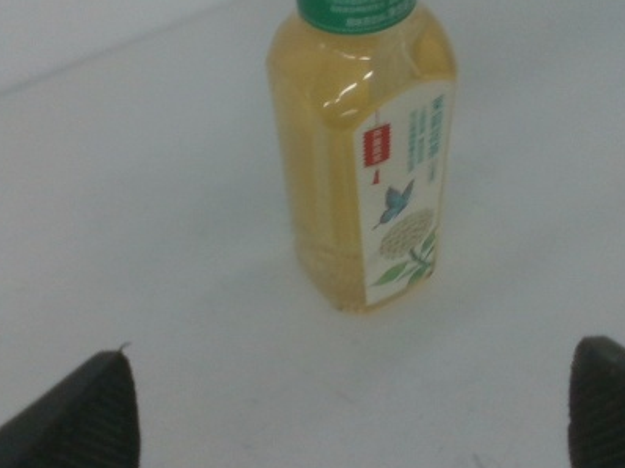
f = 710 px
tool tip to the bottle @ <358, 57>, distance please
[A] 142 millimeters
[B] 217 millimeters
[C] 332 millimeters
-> [A] 142 millimeters
